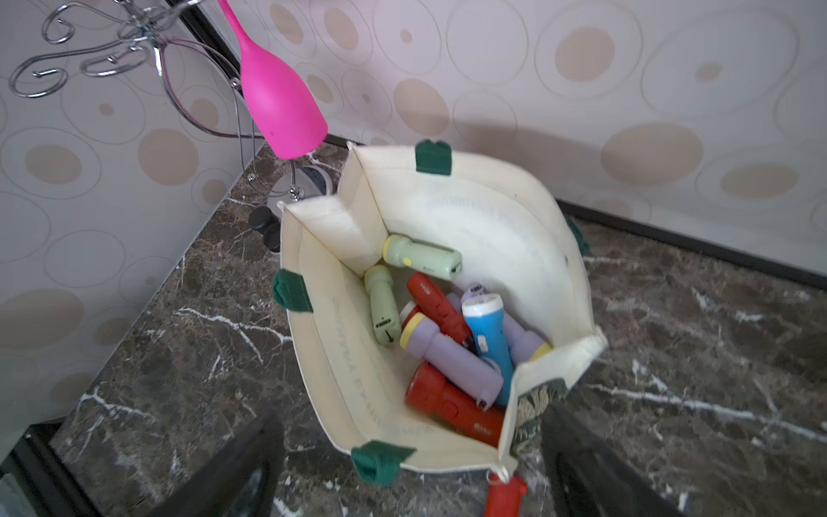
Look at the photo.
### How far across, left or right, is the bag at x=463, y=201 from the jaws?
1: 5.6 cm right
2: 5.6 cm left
1

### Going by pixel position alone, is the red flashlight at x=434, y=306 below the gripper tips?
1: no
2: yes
1

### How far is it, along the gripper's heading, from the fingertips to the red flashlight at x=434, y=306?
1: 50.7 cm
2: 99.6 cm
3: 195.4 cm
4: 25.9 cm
4

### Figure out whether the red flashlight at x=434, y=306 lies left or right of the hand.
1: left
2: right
2

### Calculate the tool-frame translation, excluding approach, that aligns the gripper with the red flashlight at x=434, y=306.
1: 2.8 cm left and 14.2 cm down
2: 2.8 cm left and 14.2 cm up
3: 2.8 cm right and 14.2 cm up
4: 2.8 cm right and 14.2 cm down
4

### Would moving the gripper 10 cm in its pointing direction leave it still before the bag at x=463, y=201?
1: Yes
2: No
1

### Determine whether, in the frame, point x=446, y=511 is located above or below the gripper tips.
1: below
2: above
1

